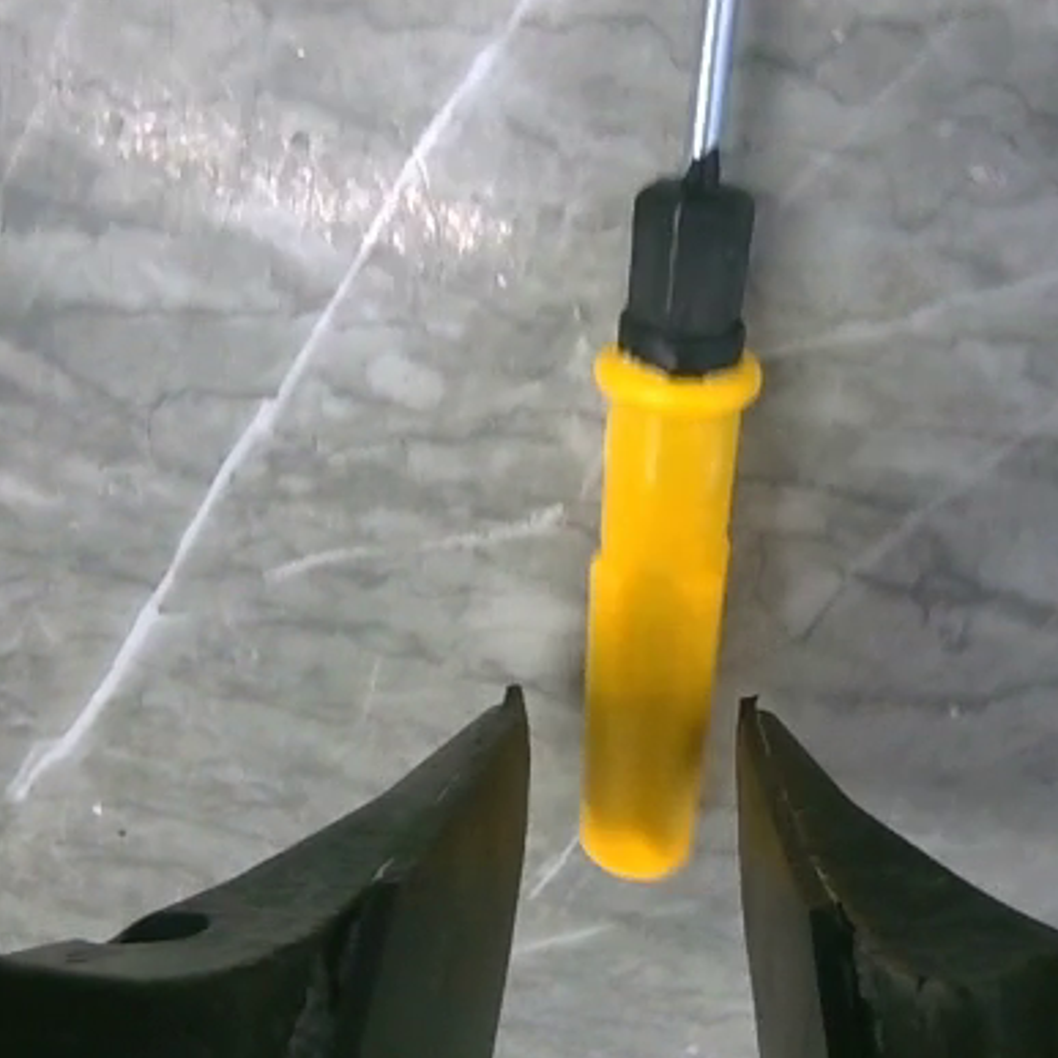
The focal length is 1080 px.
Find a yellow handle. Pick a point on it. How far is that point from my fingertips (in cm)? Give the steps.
Where the fingertips would meet: pixel (628, 732), depth ≈ 14.9 cm
Yellow handle: pixel (660, 564), depth ≈ 13.2 cm
Forward = object depth − fingertip depth = 13.2 − 14.9 = -1.7 cm
Right of the fingertips ≈ 0.4 cm
Down from the fingertips ≈ -2.3 cm
Total distance = √(forward² + right² + down²) = √((-1.7)² + 0.4² + (-2.3)²) = 2.9 cm
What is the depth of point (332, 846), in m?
0.095
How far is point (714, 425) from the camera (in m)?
0.124
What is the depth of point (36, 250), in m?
0.135
